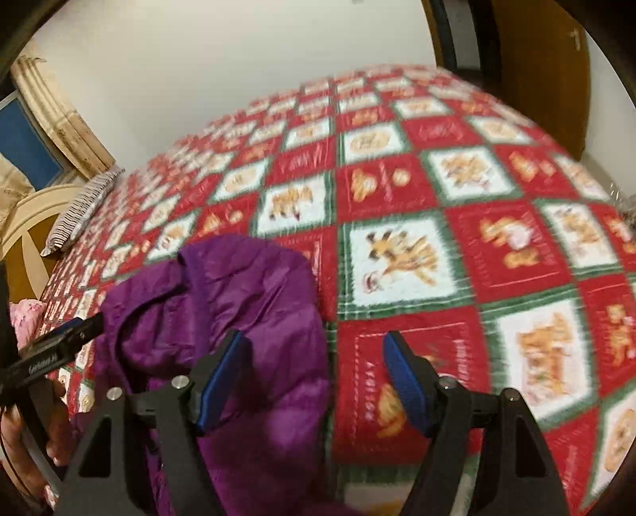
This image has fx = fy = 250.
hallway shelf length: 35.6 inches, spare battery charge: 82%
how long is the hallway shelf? 35.6 inches
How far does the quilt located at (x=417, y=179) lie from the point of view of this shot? About 9.0 inches
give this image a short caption gripper reaching toward purple clothing
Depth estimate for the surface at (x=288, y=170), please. About 12.9 inches
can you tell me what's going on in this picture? a gripper with blue-tipped jaws is held over a bed with a patterned cover, near a bunched-up purple garment.
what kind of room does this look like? a bedroom
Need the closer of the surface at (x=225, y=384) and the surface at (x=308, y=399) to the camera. The surface at (x=225, y=384)
